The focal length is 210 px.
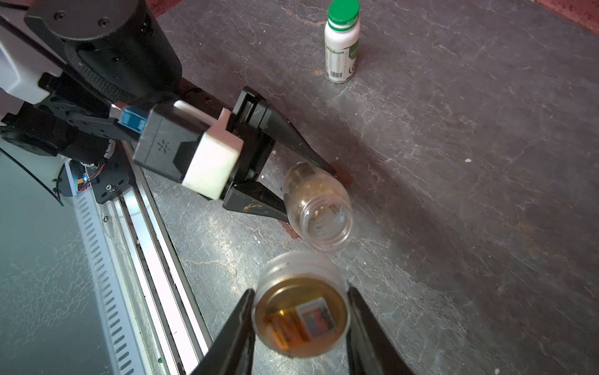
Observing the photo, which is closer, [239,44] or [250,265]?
[250,265]

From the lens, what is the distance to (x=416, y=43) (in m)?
0.37

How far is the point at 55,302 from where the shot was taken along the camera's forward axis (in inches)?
13.12

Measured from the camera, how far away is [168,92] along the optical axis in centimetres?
18.0

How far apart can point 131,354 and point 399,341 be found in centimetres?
35.8

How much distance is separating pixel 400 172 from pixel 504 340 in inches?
8.31

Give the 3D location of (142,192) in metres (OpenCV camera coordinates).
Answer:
(-0.271, 0.017, 0.370)

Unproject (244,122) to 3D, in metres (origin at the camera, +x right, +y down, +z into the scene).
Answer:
(-0.044, -0.047, 0.180)

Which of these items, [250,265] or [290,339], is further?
[250,265]

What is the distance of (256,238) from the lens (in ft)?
1.04

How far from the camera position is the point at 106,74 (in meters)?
0.15

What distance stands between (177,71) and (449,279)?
36.4 centimetres

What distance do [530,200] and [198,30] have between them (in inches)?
25.64

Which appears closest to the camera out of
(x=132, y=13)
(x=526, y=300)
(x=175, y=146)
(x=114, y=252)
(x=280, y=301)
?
(x=280, y=301)

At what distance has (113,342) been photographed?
30.2cm

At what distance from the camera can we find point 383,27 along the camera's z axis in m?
0.39

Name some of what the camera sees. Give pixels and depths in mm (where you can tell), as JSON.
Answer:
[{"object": "round clear-rimmed container", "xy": [301, 305]}, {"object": "table", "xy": [454, 162], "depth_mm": 301}]

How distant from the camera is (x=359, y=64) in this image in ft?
1.23
